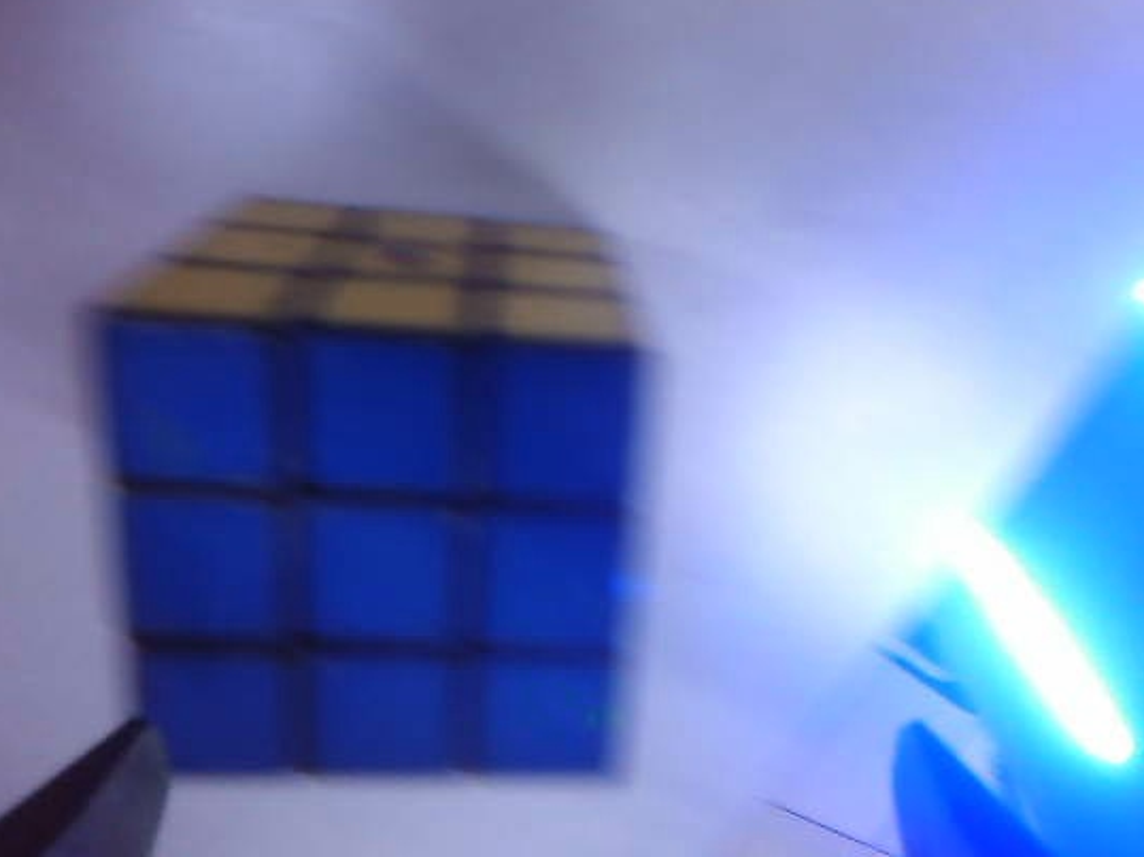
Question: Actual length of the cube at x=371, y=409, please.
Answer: approx. 78 mm

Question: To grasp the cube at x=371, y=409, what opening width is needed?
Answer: approx. 55 mm

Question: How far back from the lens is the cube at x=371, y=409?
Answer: approx. 103 mm

